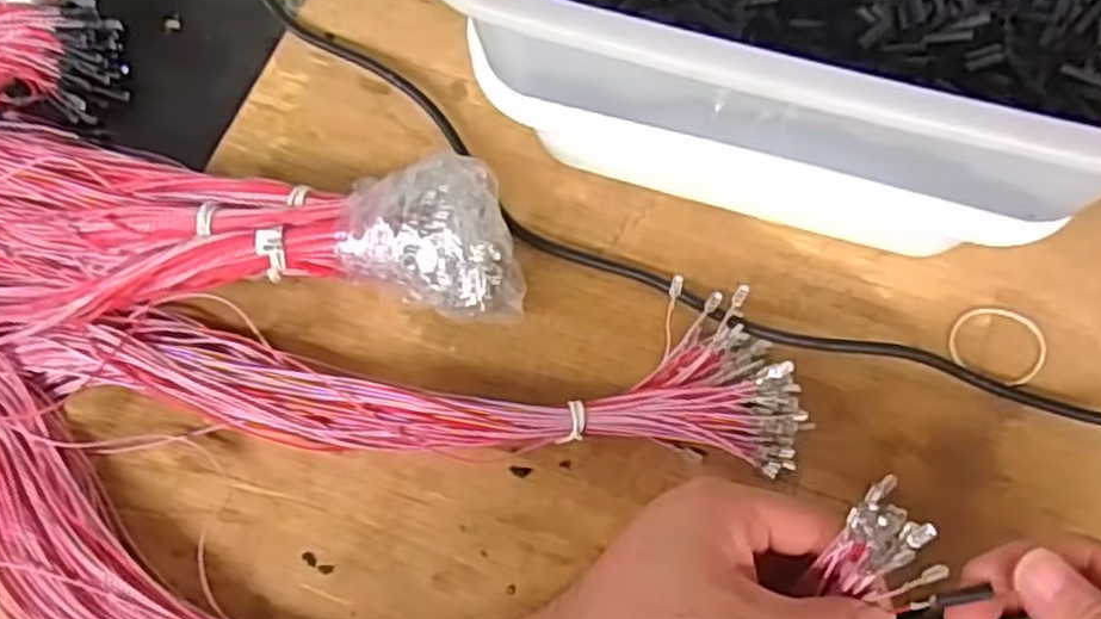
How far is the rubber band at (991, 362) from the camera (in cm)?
44.6
